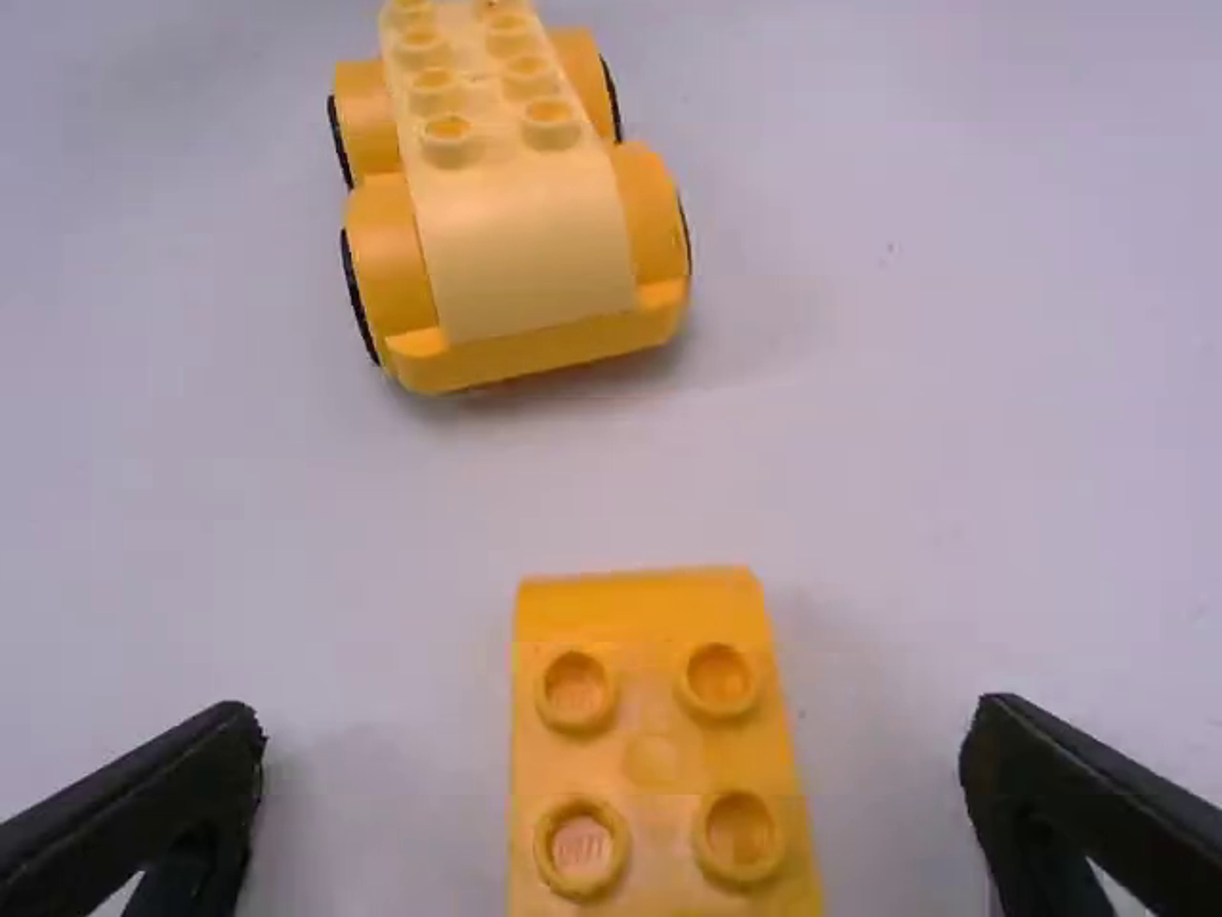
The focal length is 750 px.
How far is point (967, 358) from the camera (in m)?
0.15
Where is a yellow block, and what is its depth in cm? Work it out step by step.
Position in the image: (659, 807)
Opposite edges: (512, 743), (789, 743)
Size in the image = 789 - 512 = 277 px
Physical size ≈ 3.0 cm
Distance = focal length × physical size / size in the image = 750 × 3.0 / 277 = 8.1 cm
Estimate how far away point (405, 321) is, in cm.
12.1
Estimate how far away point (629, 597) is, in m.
0.09
